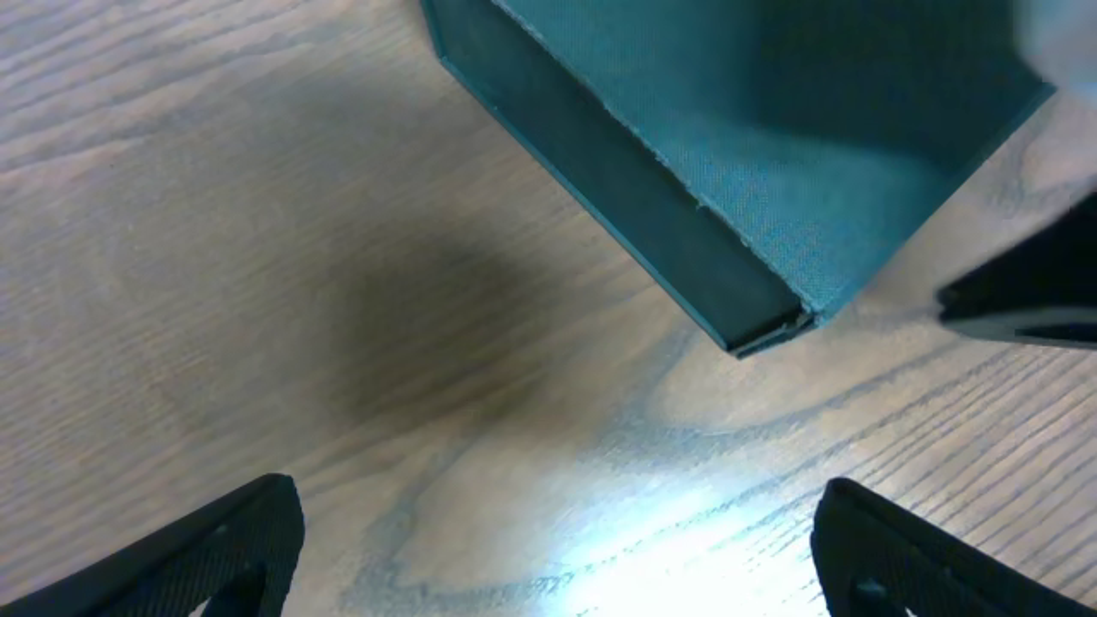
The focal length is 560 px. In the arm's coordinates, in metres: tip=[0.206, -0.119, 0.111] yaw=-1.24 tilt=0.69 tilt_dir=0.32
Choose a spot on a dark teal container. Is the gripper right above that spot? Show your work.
Dark teal container: pixel (760, 129)
Spot straight below the gripper: (546, 471)
Gap right in the image ≈ 0.053 m
Gap up in the image ≈ 0.091 m
Image right, in the arm's axes = (cos(yaw), sin(yaw)) = (cos(-1.24), sin(-1.24)) = (0.325, -0.946)
Image up, in the arm's axes = (-sin(yaw), cos(yaw)) = (0.946, 0.325)
Move = gap right × image right + gap up × image up = 0.053 × (0.325, -0.946) + 0.091 × (0.946, 0.325) = (0.103, -0.021) m
New position = tip + move = (0.206, -0.119) + (0.103, -0.021) = (0.309, -0.140) m
Length of the move = √(0.103² + (-0.021)²) = 0.105 m
Lined up (within 0.02 m)? 0.105 ≥ 0.02, so no
